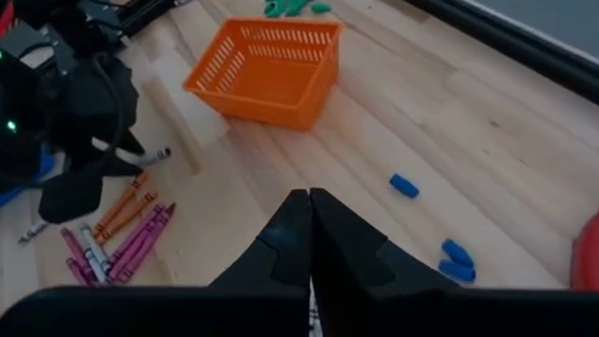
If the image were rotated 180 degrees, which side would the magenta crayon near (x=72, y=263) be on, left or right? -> Right
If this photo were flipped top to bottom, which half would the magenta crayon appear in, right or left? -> Left
